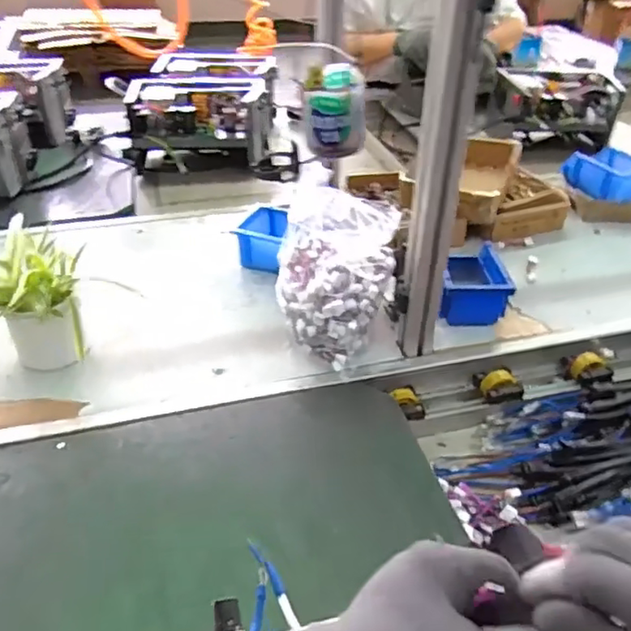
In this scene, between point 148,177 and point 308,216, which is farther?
point 148,177

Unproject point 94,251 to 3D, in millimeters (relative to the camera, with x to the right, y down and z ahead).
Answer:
(-366, -107, 1007)

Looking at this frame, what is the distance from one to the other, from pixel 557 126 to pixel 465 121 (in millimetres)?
950

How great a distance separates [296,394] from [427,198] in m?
0.30

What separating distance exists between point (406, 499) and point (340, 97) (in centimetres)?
40.2

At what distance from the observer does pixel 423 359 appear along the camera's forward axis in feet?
2.73

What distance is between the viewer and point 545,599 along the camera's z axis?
0.980 feet

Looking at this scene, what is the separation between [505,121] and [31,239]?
1.09m

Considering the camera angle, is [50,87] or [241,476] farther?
[50,87]

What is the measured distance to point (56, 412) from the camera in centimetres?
76.3

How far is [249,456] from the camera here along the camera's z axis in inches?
26.50

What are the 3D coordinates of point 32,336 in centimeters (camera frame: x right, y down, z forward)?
(-35.8, 2.7, 77.1)

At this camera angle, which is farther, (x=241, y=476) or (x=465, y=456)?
(x=465, y=456)

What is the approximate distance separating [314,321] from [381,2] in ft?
3.84

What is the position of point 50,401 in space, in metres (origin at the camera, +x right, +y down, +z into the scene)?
(-0.336, 0.109, 0.774)

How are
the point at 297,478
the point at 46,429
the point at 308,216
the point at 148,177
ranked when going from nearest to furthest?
the point at 297,478 → the point at 46,429 → the point at 308,216 → the point at 148,177

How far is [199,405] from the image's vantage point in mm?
761

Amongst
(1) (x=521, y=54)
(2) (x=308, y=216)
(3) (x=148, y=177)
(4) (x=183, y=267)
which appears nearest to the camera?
(2) (x=308, y=216)

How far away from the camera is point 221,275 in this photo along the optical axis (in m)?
1.01

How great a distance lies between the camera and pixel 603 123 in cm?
144.4

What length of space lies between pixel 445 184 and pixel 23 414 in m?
0.58

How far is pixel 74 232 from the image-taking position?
105.5 centimetres

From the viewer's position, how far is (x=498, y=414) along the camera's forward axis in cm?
83.3
